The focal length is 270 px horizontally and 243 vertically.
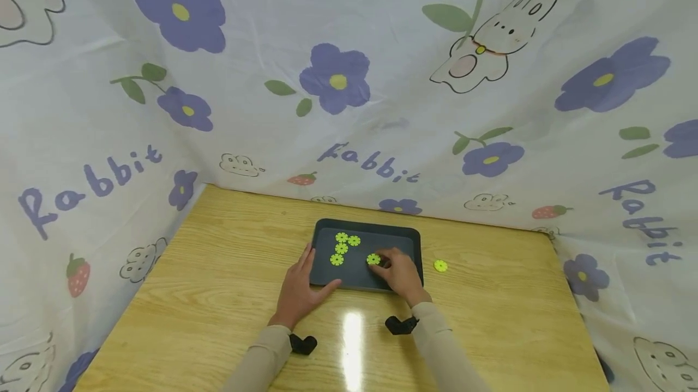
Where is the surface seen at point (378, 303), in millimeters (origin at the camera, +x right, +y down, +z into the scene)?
(45, 264, 586)

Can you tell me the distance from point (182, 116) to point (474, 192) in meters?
0.653

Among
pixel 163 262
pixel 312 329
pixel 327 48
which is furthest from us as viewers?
pixel 163 262

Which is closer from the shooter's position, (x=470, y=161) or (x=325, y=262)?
(x=470, y=161)

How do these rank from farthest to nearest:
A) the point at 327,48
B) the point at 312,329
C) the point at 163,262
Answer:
the point at 163,262
the point at 312,329
the point at 327,48

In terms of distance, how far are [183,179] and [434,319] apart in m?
0.659

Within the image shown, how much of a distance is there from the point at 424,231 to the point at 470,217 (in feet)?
0.429

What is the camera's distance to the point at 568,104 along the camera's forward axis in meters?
0.417

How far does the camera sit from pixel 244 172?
2.203 feet

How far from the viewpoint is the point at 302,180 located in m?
0.666

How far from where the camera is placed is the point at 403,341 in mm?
558

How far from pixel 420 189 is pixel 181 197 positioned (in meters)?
0.592

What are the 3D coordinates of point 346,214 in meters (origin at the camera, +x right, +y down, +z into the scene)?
(-0.032, 0.058, 0.730)

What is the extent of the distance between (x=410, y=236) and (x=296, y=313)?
1.138 ft

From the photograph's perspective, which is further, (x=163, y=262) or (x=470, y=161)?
(x=163, y=262)

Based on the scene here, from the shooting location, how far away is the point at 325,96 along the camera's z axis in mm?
442

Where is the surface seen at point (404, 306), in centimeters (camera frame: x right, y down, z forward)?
(10.1, 26.8, 58.6)

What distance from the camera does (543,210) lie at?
0.657m

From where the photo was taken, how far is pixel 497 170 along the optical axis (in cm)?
55.8

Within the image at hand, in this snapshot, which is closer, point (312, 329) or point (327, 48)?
point (327, 48)

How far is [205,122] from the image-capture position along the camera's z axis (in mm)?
533

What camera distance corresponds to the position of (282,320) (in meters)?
0.512

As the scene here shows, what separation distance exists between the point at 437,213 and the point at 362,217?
0.673ft
